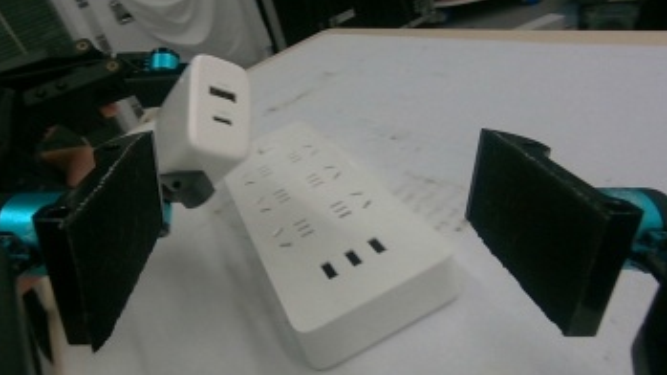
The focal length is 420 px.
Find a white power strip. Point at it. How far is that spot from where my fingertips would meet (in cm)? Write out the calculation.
Where the fingertips would meet: at (315, 201), depth ≈ 11.2 cm
White power strip: at (327, 236), depth ≈ 23.4 cm
Forward = object depth - fingertip depth = 23.4 - 11.2 = 12.2 cm
Right of the fingertips ≈ 1.7 cm
Down from the fingertips ≈ 2.7 cm
Straight-line distance = √(forward² + right² + down²) = √(12.2² + 1.7² + 2.7²) = 12.6 cm
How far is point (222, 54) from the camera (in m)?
1.842
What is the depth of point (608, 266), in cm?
7.2
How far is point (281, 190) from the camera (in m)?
0.288
